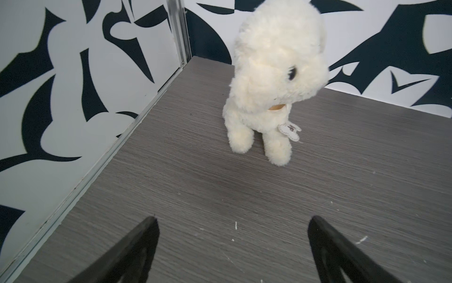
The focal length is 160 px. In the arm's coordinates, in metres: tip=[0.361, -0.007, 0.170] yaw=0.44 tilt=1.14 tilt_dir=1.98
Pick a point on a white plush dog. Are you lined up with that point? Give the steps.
White plush dog: at (281, 67)
Spot straight below the gripper: (223, 250)
Offset right in the picture ≈ 0.049 m
Offset up in the picture ≈ 0.127 m
Picture right, in the arm's axes = (cos(yaw), sin(yaw)) = (cos(0.44), sin(0.44)) = (0.905, 0.426)
Picture up, in the arm's axes = (-sin(yaw), cos(yaw)) = (-0.426, 0.905)
Move = offset right × picture right + offset up × picture up = 0.049 × (0.905, 0.426) + 0.127 × (-0.426, 0.905) = (-0.010, 0.136) m
Goal = tip + move = (0.361, -0.007) + (-0.010, 0.136) = (0.351, 0.129) m
Distance to move = √((-0.010)² + 0.136²) = 0.136 m
Lined up (within 0.02 m)? 0.136 ≥ 0.02, so no
